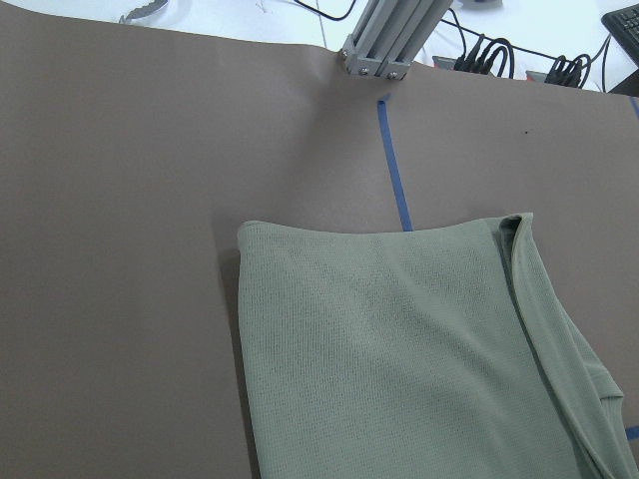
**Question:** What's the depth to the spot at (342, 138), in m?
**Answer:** 0.44

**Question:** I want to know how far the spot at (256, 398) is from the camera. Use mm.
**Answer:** 316

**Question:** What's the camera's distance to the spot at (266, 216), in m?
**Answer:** 0.38

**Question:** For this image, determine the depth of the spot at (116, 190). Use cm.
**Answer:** 35

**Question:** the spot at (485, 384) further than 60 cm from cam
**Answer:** no

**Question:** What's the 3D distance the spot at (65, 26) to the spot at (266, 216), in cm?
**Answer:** 23

